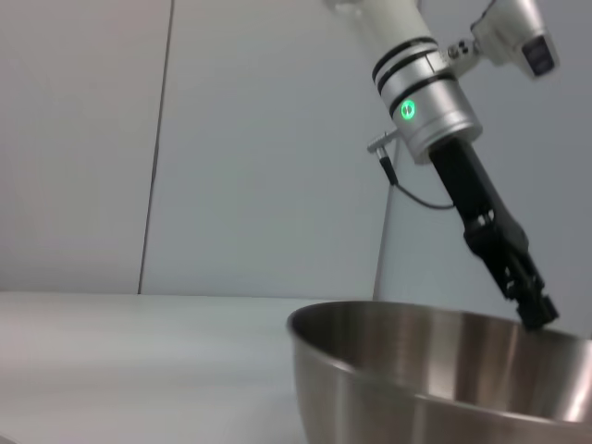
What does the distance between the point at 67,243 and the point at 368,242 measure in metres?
0.441

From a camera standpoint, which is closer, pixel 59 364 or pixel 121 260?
pixel 59 364

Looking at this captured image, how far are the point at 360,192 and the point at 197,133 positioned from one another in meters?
0.270

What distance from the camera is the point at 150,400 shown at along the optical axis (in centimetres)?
47.1

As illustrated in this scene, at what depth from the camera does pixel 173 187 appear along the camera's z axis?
75.7 centimetres

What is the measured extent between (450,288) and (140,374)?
19.63 inches

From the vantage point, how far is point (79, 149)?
70.6 cm

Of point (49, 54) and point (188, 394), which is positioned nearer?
point (188, 394)

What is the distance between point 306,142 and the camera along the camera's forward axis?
32.28 inches

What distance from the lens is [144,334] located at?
62.9 centimetres

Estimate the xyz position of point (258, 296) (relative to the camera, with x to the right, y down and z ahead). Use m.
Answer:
(-0.066, 0.110, 0.838)

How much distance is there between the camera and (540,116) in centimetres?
75.4

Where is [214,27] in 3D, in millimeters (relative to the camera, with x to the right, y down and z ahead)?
(-115, -257, 739)

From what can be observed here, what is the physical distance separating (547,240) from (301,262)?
13.54 inches

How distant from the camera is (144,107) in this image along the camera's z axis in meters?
0.725

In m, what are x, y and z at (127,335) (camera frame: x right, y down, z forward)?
(-0.192, 0.123, 0.617)

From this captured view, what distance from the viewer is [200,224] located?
2.563ft

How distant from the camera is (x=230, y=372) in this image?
553 mm

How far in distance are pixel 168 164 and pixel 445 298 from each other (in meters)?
0.453

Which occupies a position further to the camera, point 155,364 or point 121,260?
point 121,260

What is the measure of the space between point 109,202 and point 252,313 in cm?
23.9
